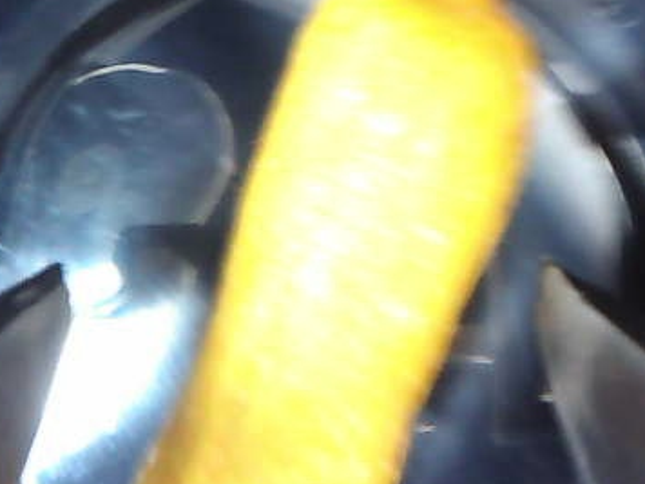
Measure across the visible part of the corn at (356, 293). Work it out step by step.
Real size ≈ 3.3 cm
Edge pixels: (228, 247), (456, 330)
Size in pixels = √((456 - 228)² + (330 - 247)²) = 243 px
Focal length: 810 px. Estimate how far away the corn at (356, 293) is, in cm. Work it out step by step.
Distance = focal length × real size / size in pixels = 810 × 3.3 / 243 = 11.0 cm
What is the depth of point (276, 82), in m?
0.161
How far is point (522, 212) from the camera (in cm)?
15.8
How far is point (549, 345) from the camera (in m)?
0.104
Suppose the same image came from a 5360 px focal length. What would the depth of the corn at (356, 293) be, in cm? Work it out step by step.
Distance = focal length × real size / size in pixels = 5360 × 3.3 / 243 = 72.8 cm
